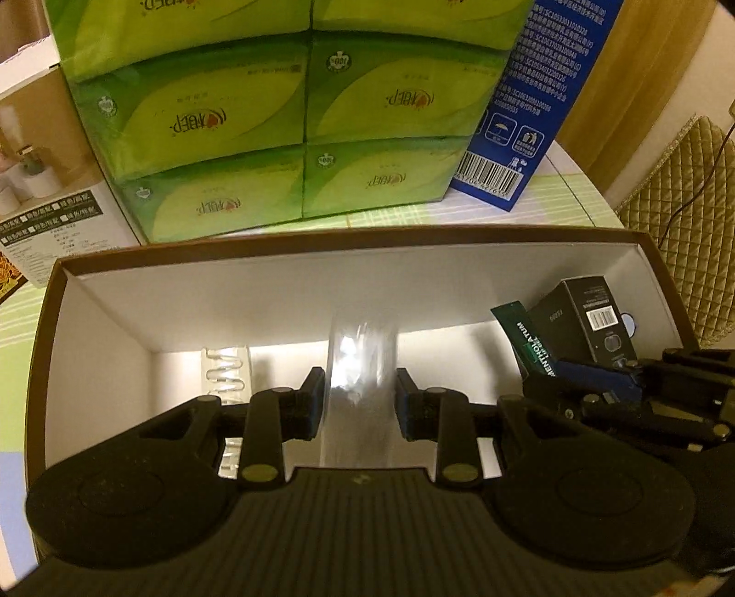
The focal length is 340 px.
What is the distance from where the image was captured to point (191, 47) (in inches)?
4.74

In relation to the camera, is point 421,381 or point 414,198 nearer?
point 421,381

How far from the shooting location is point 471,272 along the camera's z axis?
0.567ft

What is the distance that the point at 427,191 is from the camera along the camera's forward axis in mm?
293

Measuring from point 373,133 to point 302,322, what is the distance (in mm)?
134

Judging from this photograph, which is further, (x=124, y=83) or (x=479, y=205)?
(x=479, y=205)

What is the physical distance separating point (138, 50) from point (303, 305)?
0.162 metres

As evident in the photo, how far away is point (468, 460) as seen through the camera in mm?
64

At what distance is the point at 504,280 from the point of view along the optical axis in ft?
0.617

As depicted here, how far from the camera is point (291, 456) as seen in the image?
0.624ft

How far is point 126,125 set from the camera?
0.142m

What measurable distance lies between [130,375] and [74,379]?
6.1cm

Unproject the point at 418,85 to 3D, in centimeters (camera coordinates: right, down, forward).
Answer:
(3.7, -13.1, 18.6)

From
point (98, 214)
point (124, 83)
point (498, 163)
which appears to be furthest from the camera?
point (498, 163)

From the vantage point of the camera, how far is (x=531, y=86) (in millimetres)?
208

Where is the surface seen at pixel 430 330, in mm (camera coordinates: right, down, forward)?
(51, 28, 243)

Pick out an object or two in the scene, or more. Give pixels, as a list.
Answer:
- clear plastic case (361,367)

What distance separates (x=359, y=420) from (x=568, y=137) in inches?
24.45
